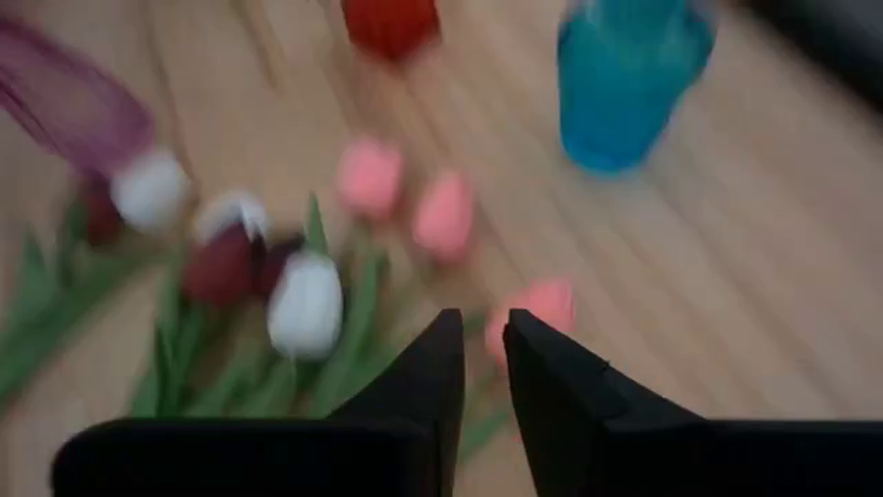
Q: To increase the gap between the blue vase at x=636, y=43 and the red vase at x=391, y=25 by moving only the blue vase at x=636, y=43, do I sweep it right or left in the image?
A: right
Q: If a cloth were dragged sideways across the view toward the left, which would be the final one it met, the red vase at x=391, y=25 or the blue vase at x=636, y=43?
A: the red vase
